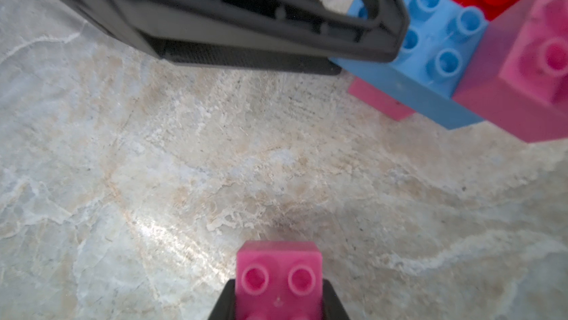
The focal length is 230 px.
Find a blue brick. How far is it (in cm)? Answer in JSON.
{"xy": [418, 79], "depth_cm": 8.3}
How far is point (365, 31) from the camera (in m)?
0.071
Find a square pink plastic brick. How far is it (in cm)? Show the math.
Pixel: (279, 268)
Opposite edges: (235, 300), (321, 301)
Size in the image = √((321 − 235)² + (301 − 300)²) = 86 px
Actual size ≈ 3.2 cm
Distance = focal length × actual size / size in the image = 230 × 3.2 / 86 = 8.6 cm
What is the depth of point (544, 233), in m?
0.116
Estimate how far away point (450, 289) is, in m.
0.116
